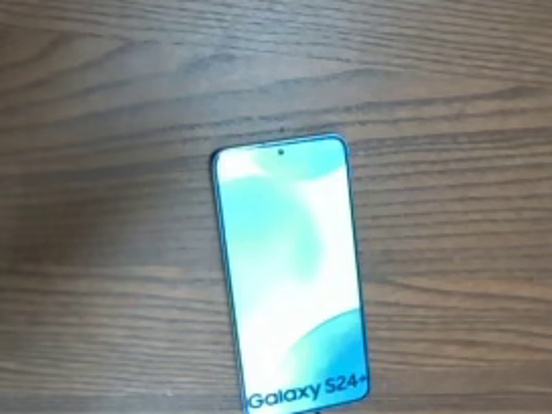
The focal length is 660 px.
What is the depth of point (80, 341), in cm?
35.8
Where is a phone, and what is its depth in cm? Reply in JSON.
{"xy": [281, 179], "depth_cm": 36.1}
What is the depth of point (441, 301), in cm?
40.1
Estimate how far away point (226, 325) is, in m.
0.374
